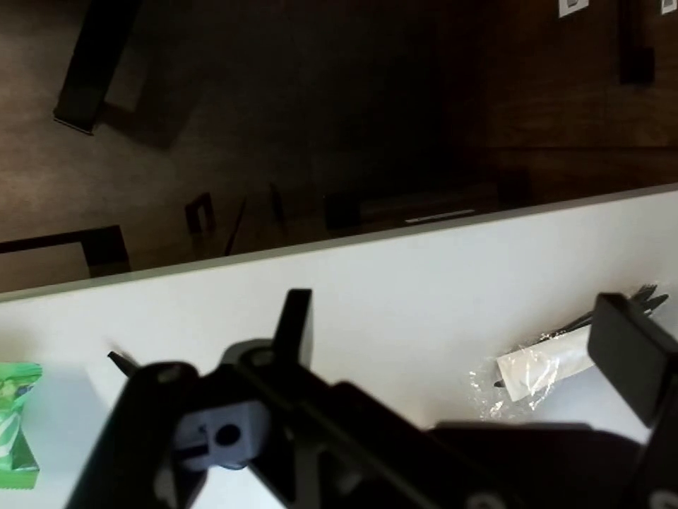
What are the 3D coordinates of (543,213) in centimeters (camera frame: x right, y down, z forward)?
(16.9, -3.4, 42.5)

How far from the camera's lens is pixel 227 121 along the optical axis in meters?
1.216

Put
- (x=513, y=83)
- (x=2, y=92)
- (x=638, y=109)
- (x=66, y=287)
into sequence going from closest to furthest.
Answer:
(x=66, y=287) → (x=638, y=109) → (x=513, y=83) → (x=2, y=92)

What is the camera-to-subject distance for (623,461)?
3.39 inches

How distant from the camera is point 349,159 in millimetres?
1273

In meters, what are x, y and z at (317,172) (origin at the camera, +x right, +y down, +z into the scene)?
(-0.053, -0.200, 1.272)

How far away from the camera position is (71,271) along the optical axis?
19.16 inches

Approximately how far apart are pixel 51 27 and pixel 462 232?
3.626ft

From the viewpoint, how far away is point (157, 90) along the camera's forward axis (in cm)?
117.8

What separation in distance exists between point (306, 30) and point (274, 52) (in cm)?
9.1

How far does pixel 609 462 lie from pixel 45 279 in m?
0.506

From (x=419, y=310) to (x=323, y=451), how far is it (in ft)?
1.118

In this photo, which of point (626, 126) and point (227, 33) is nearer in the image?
point (626, 126)

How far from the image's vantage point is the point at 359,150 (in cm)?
127.1

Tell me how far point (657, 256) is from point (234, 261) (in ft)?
1.188

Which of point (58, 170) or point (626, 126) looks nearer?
point (626, 126)

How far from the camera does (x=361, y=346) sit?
0.421 metres

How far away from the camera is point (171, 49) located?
1.164 metres

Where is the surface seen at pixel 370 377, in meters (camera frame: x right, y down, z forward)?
(0.026, 0.102, 0.429)

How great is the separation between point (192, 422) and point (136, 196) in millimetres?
1219

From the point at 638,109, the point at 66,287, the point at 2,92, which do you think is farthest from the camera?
the point at 2,92

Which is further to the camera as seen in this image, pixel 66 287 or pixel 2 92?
pixel 2 92

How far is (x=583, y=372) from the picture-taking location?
1.510 feet
